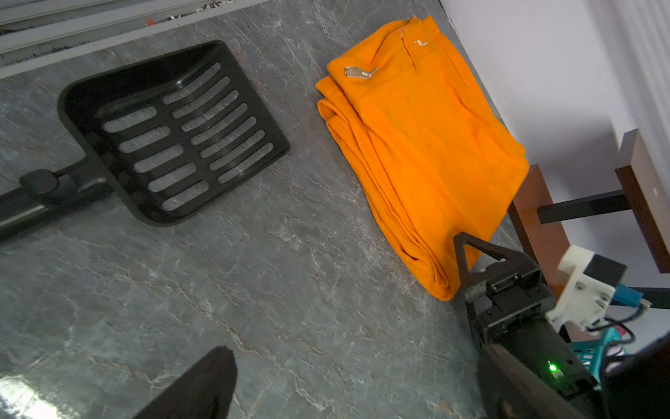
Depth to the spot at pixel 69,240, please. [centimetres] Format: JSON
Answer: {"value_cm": 17}
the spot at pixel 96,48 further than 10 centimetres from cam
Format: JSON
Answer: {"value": true}
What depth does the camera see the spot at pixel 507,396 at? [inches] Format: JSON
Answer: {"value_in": 3}
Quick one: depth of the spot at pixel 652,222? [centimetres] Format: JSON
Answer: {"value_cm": 31}
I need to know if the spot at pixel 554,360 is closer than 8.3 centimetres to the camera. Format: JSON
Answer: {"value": false}
